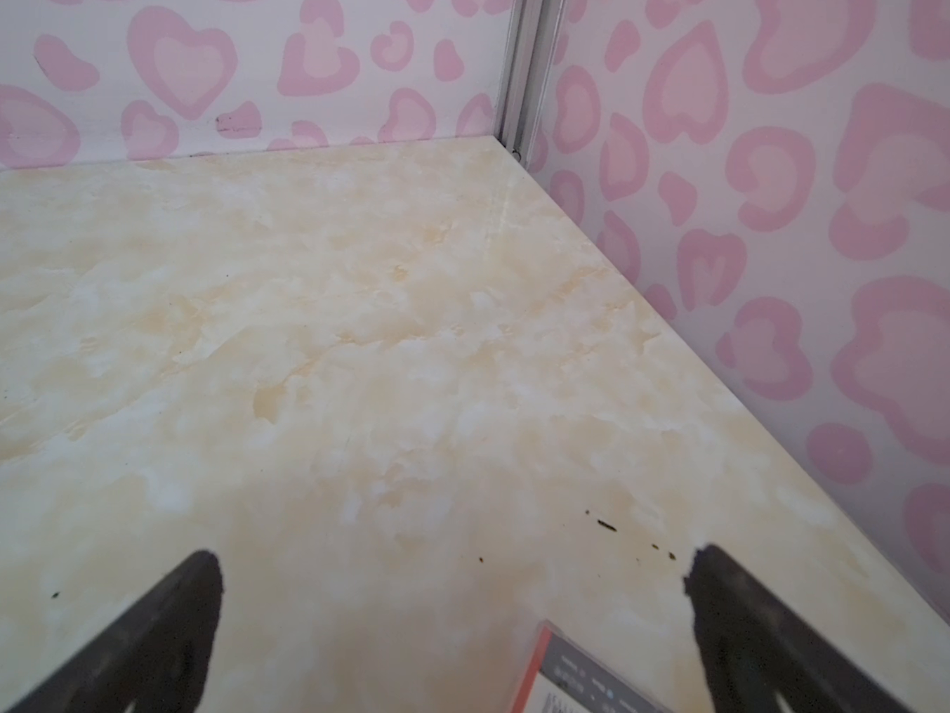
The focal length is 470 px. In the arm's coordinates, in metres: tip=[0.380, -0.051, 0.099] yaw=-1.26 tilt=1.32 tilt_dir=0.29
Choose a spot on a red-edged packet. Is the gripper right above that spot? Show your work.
Red-edged packet: pixel (585, 686)
Spot straight below the gripper: (423, 695)
Error right in the picture ~ 0.050 m
Error up in the picture ~ 0.000 m
Picture right, in the arm's axes = (cos(yaw), sin(yaw)) = (cos(-1.26), sin(-1.26)) = (0.306, -0.952)
Picture up, in the arm's axes = (-sin(yaw), cos(yaw)) = (0.952, 0.306)
Move = error right * picture right + error up * picture up = 0.050 * (0.306, -0.952) + 0.000 * (0.952, 0.306) = (0.015, -0.048) m
Target = tip + move = (0.380, -0.051) + (0.015, -0.048) = (0.395, -0.099) m
Length of the move = sqrt(0.015**2 + (-0.048)**2) = 0.050 m
Lined up (within 0.02 m)? 0.050 >= 0.02, so no
